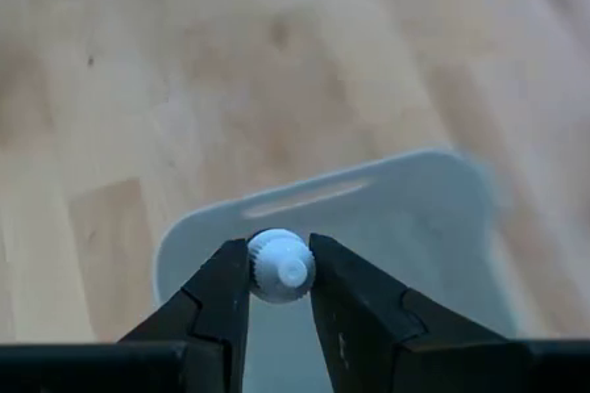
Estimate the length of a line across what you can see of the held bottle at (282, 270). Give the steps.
True size ≈ 1.7 cm
Opposite edges: (278, 229), (286, 301)
Size in the image = √((286 - 278)² + (301 - 229)²) = 72 px
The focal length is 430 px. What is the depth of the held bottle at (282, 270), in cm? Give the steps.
Depth = focal length · true size / size in the image = 430 · 1.7 / 72 = 10.2 cm
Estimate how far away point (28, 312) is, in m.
0.252
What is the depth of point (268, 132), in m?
0.260
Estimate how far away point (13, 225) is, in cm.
26.8
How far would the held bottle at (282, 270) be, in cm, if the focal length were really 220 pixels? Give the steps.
Depth = focal length · true size / size in the image = 220 · 1.7 / 72 = 5.2 cm
